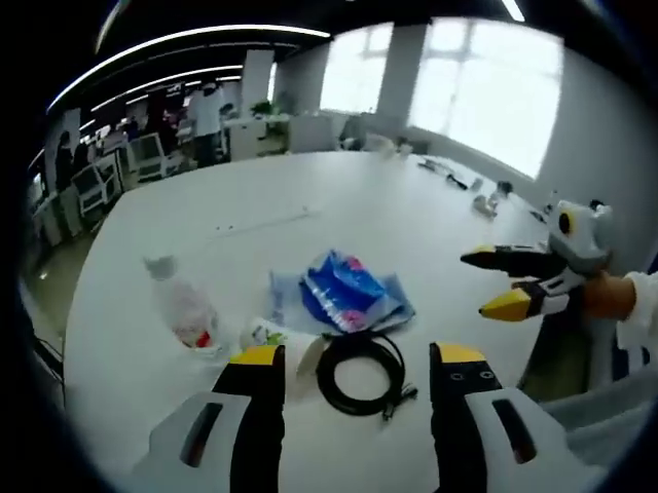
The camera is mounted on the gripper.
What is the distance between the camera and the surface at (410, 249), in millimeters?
around 481 millimetres

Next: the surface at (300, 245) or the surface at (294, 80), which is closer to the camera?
the surface at (300, 245)

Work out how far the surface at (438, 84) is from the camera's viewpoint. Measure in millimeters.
around 1853 millimetres

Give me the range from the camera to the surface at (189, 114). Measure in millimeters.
around 1525 millimetres

